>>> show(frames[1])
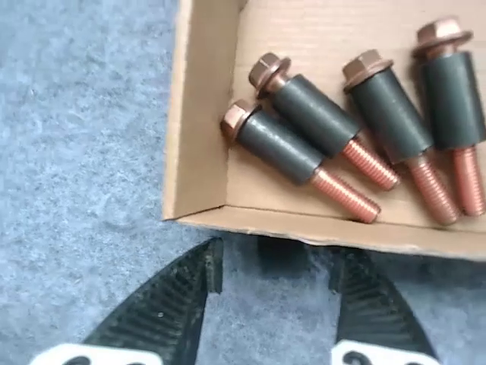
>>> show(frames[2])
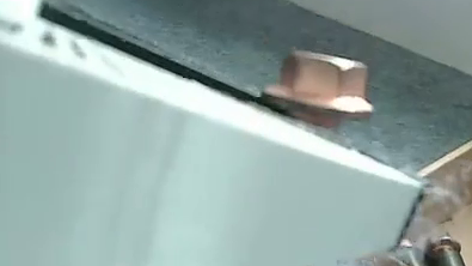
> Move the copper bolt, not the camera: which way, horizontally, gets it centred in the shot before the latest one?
left
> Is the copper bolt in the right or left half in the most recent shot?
right
